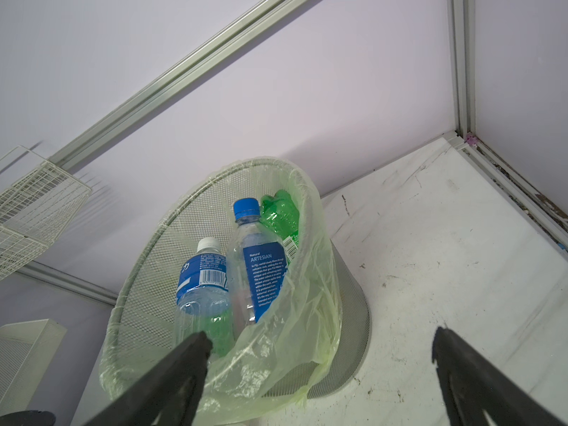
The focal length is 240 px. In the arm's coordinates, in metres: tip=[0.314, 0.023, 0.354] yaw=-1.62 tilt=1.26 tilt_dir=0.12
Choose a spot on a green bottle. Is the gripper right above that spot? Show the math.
Green bottle: at (278, 209)
Spot straight below the gripper: (434, 418)
Offset right in the image ≈ -0.113 m
Offset up in the image ≈ 0.193 m
Image right, in the arm's axes = (cos(yaw), sin(yaw)) = (cos(-1.62), sin(-1.62)) = (-0.049, -0.999)
Image up, in the arm's axes = (-sin(yaw), cos(yaw)) = (0.999, -0.049)
Move = offset right × image right + offset up × image up = -0.113 × (-0.049, -0.999) + 0.193 × (0.999, -0.049) = (0.198, 0.103) m
New position = tip + move = (0.314, 0.023) + (0.198, 0.103) = (0.512, 0.126) m
Distance to move = √(0.198² + 0.103²) = 0.223 m
Lined up (within 0.02 m)? 0.223 ≥ 0.02, so no
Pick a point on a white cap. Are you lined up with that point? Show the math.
White cap: at (207, 243)
Spot straight below the gripper: (434, 418)
Offset right in the image ≈ -0.220 m
Offset up in the image ≈ 0.166 m
Image right, in the arm's axes = (cos(yaw), sin(yaw)) = (cos(-1.62), sin(-1.62)) = (-0.049, -0.999)
Image up, in the arm's axes = (-sin(yaw), cos(yaw)) = (0.999, -0.049)
Move = offset right × image right + offset up × image up = -0.220 × (-0.049, -0.999) + 0.166 × (0.999, -0.049) = (0.177, 0.212) m
New position = tip + move = (0.314, 0.023) + (0.177, 0.212) = (0.491, 0.235) m
Distance to move = √(0.177² + 0.212²) = 0.276 m
Lined up (within 0.02 m)? 0.276 ≥ 0.02, so no
